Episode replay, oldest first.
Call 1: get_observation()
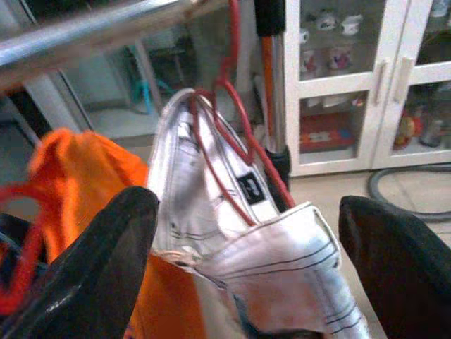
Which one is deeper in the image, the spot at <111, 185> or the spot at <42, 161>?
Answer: The spot at <111, 185>
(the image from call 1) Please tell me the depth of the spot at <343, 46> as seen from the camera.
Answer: 87.1 cm
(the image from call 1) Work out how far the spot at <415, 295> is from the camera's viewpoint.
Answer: 6.5 cm
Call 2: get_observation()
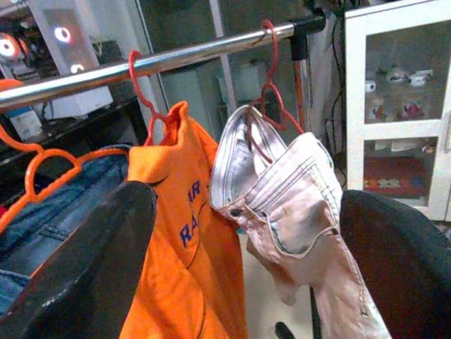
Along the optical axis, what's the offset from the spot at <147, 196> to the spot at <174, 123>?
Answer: 31.3 cm
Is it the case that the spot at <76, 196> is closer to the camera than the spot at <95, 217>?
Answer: No
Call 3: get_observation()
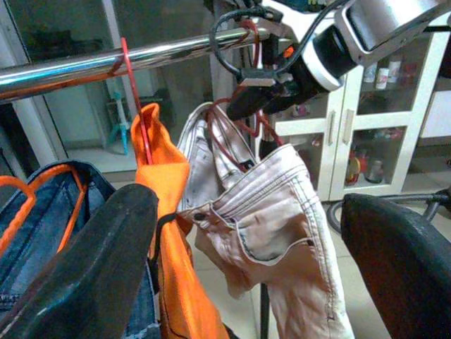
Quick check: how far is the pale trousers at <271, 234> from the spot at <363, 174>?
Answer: 114.9 cm
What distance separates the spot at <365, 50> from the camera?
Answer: 24.8 cm
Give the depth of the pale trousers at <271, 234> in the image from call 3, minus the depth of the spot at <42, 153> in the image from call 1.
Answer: 10.8 cm
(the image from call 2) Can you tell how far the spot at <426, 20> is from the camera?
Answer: 84.9 cm
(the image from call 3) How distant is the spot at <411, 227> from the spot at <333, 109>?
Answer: 113.0 cm
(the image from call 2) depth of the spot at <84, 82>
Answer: 28.8 cm
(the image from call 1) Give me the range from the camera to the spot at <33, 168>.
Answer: 24.3 cm
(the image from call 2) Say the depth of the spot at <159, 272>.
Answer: 25.4 cm
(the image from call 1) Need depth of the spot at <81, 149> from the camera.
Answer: 27.7 cm
